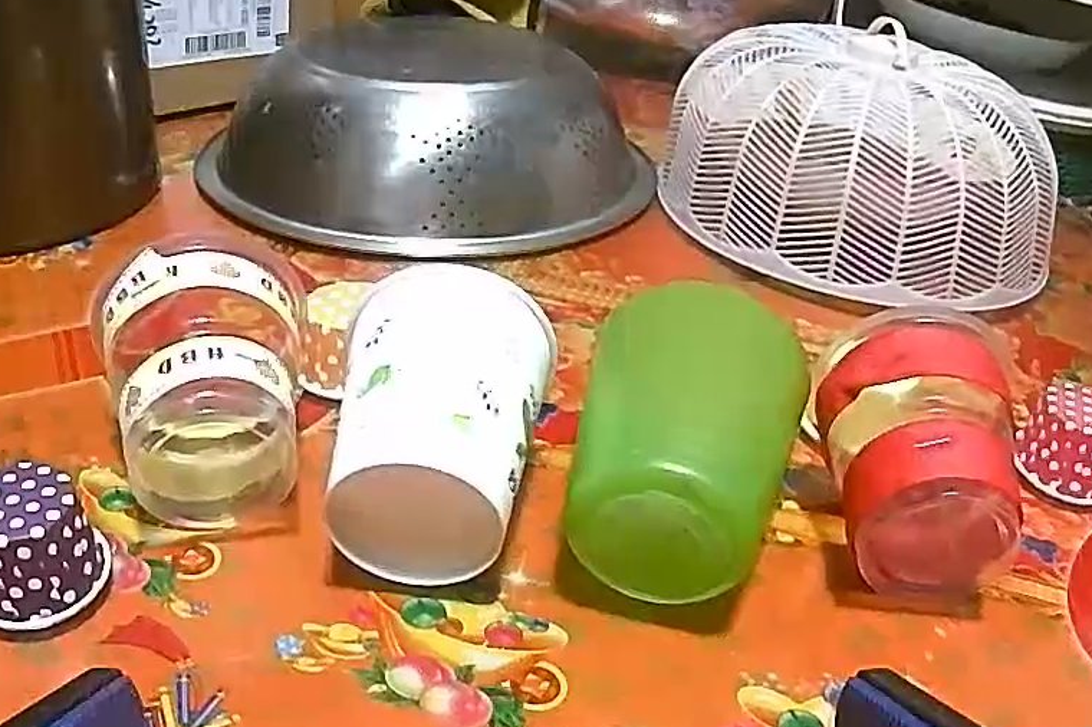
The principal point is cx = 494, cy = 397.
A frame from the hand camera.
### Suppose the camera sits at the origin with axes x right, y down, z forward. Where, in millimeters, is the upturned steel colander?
(-26, -143, 504)

